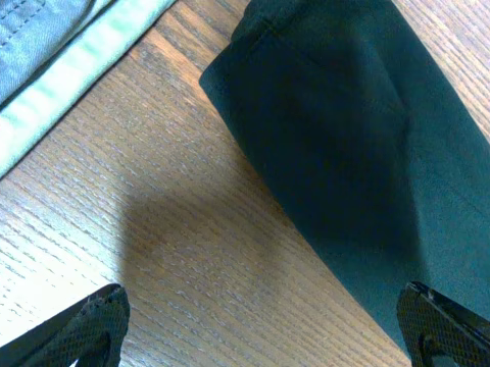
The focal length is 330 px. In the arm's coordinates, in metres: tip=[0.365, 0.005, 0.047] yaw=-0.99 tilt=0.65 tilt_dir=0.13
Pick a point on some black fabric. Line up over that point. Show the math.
Black fabric: at (370, 153)
Spot straight below the gripper: (221, 271)
Gap right in the image ≈ 0.076 m
Gap up in the image ≈ 0.060 m
Image right, in the arm's axes = (cos(yaw), sin(yaw)) = (cos(-0.99), sin(-0.99)) = (0.549, -0.836)
Image up, in the arm's axes = (-sin(yaw), cos(yaw)) = (0.836, 0.549)
Move = gap right × image right + gap up × image up = 0.076 × (0.549, -0.836) + 0.060 × (0.836, 0.549) = (0.092, -0.031) m
Goal = tip + move = (0.365, 0.005) + (0.092, -0.031) = (0.457, -0.026) m
Length of the move = √(0.092² + (-0.031)²) = 0.097 m
Lined up already (within 0.02 m)? 0.097 ≥ 0.02, so no
